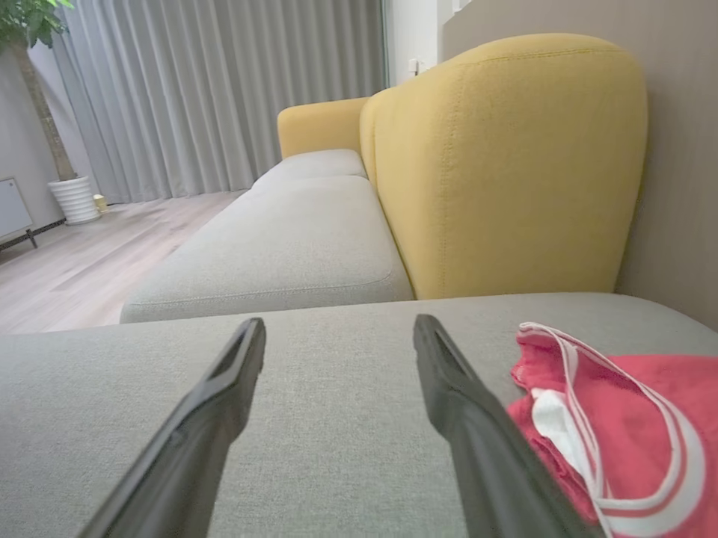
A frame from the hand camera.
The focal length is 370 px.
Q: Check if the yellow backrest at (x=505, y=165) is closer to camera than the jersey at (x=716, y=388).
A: No
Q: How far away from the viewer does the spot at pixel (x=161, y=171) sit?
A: Approximately 3704 millimeters.
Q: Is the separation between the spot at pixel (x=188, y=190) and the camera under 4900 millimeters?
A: Yes
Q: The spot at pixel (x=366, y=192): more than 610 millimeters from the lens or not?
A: Yes
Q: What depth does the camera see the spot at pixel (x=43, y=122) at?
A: 2824 millimeters or so.
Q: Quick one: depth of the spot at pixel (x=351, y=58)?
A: Close to 3456 millimeters.
